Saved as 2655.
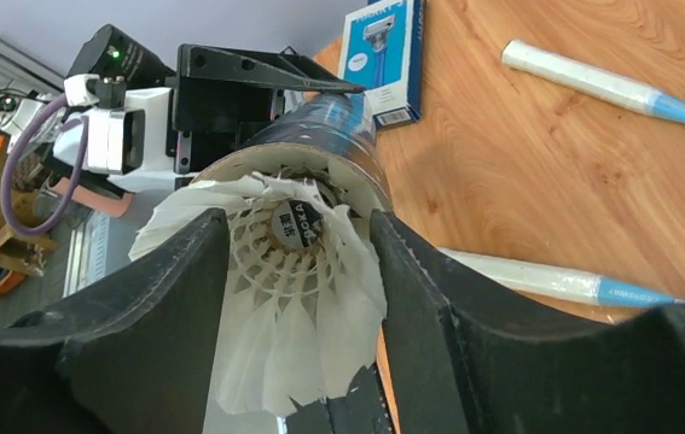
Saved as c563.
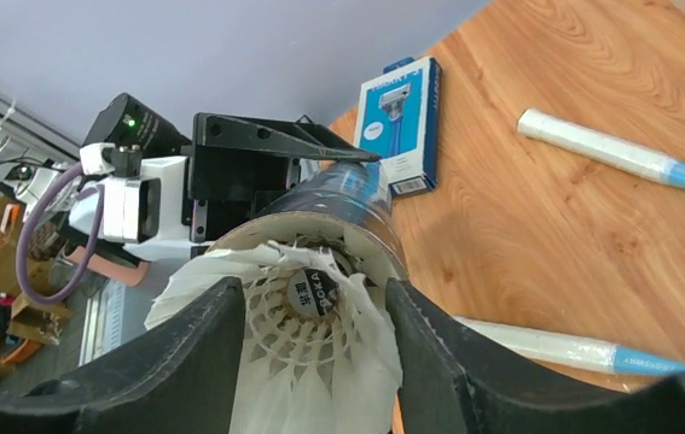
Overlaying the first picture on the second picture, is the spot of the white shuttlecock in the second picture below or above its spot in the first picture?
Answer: below
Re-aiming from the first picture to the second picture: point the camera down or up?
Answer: up
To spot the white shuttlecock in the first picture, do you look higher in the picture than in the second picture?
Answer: yes
